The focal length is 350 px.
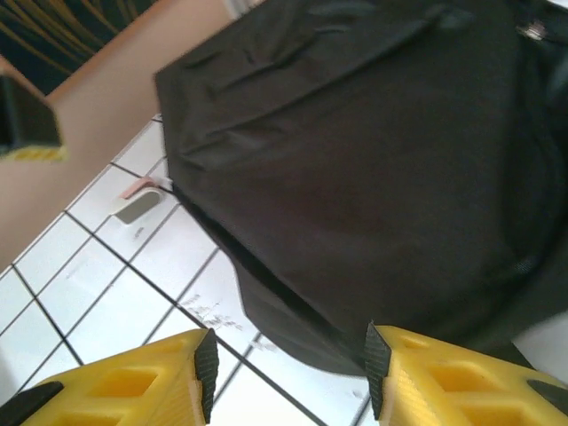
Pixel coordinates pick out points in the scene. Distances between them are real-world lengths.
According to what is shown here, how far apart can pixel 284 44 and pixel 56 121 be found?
0.195 metres

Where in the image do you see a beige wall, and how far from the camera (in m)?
(106, 98), 0.580 m

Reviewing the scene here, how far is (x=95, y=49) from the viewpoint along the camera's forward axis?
549mm

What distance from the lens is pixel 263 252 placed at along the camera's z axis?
20.2 centimetres

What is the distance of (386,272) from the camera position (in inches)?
6.87

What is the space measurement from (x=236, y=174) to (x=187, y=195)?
0.126 ft

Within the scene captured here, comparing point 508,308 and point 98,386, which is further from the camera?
point 508,308

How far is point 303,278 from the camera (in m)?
0.186

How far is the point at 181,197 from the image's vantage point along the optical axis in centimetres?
25.9

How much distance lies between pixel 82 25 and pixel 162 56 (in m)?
0.134

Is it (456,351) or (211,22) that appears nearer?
(456,351)

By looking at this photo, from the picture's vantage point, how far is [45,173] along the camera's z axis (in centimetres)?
54.2

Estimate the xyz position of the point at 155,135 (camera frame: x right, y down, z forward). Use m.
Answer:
(-0.203, -0.129, 0.553)

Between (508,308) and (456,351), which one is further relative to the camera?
(508,308)

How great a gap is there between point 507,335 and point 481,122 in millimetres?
120

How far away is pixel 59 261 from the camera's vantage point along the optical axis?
461mm

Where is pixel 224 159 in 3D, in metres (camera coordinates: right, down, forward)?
(-0.045, -0.044, 0.268)

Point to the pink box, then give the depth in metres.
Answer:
(139, 201), 0.432 metres

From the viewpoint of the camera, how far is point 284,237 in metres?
0.205
